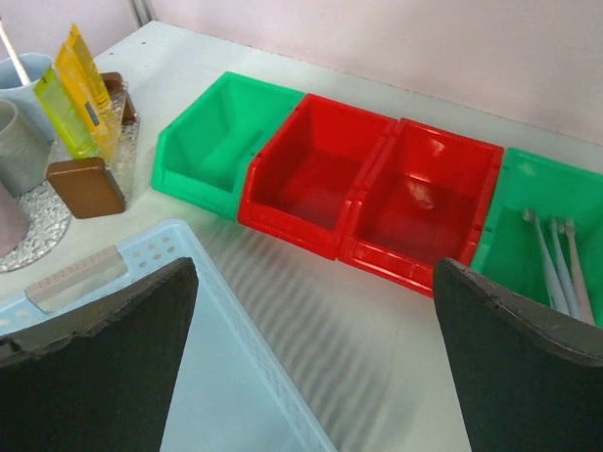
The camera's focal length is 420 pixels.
Input: What distance lies between the tray at [240, 410] and the tips of the gripper?
Output: 271 millimeters
Input: How far are the pincers' tips from the grey toothbrush at [551, 281]?
Output: 326 millimeters
